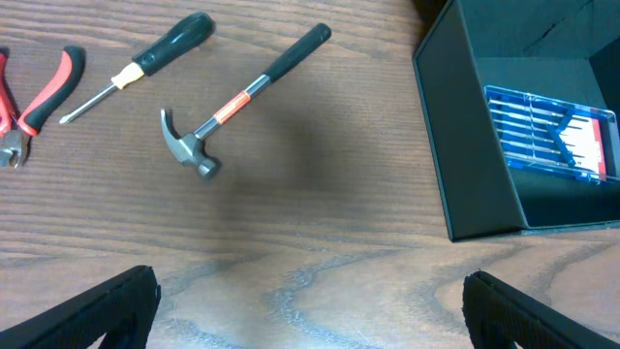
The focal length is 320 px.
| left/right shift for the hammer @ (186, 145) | left: 9.7 centimetres |
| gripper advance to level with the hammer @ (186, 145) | 15.8 centimetres |
